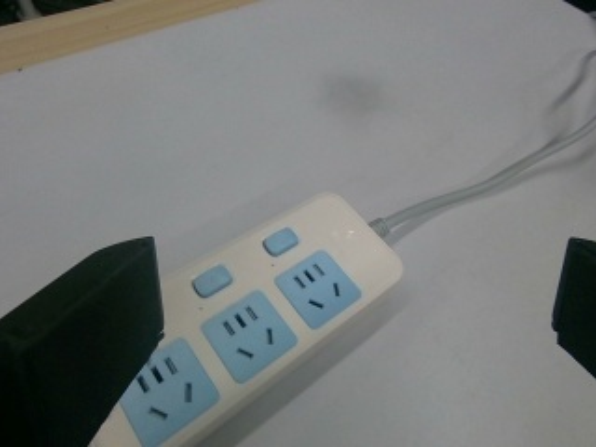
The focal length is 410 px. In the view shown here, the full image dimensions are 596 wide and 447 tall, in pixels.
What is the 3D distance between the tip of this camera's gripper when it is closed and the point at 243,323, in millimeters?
101

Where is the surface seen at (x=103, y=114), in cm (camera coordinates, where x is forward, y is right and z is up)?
(30.0, -14.1, 7.9)

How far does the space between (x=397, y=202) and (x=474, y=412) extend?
141 millimetres

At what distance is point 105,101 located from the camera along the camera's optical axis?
1.009 feet

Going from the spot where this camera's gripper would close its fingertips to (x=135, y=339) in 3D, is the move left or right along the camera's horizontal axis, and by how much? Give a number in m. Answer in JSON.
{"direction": "left", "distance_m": 0.047}

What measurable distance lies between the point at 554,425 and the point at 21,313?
0.253m

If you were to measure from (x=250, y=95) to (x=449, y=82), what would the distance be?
188 mm

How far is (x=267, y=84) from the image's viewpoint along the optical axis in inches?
13.36

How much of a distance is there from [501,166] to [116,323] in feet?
1.055

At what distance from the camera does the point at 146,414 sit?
16.8cm

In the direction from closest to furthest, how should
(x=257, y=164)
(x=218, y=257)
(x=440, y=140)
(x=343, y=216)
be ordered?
1. (x=218, y=257)
2. (x=343, y=216)
3. (x=257, y=164)
4. (x=440, y=140)

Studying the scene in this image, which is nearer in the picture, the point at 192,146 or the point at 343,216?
the point at 343,216

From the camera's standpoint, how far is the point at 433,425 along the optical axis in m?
0.205

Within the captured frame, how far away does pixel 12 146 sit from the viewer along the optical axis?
27.7 cm

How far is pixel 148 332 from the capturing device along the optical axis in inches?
3.25

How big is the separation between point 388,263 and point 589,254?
0.150 m

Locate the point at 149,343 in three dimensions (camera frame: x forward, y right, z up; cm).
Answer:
(8.4, -3.0, -2.4)

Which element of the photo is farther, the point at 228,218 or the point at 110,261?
the point at 228,218

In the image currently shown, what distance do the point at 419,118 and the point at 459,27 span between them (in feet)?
0.550

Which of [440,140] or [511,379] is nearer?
[511,379]

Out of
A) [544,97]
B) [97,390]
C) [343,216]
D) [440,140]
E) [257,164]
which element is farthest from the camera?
[544,97]

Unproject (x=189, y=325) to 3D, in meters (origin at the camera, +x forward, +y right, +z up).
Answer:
(0.192, -0.051, -0.047)

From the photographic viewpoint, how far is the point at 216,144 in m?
0.297

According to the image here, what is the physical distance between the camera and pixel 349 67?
36.6cm

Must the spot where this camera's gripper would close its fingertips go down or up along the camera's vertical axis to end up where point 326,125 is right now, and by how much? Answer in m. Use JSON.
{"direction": "up", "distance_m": 0.085}

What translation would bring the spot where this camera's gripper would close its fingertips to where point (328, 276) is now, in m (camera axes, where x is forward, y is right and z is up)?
(0.102, 0.001, -0.021)

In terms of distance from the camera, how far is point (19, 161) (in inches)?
10.65
